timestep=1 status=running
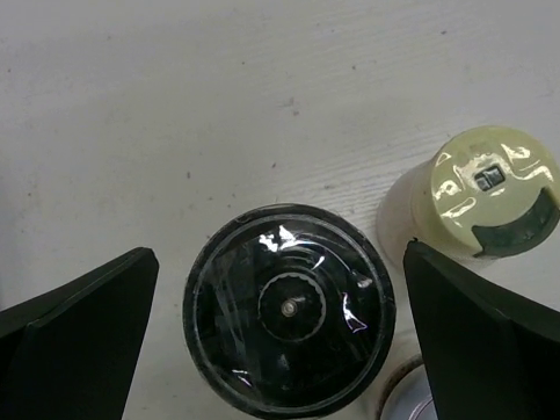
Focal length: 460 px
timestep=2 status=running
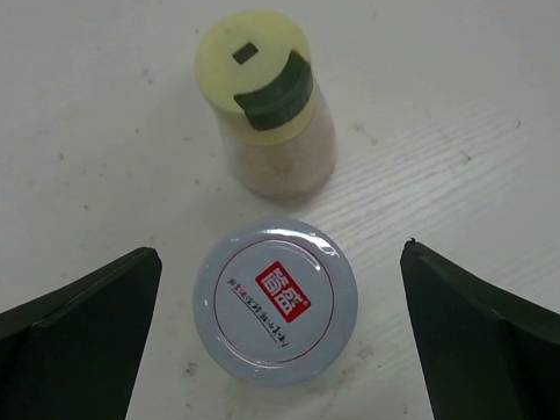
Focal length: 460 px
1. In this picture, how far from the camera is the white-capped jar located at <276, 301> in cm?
The photo places the white-capped jar located at <276, 301> at a depth of 16.6 cm.
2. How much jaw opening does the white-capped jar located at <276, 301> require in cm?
The real-world width of the white-capped jar located at <276, 301> is close to 6.1 cm.
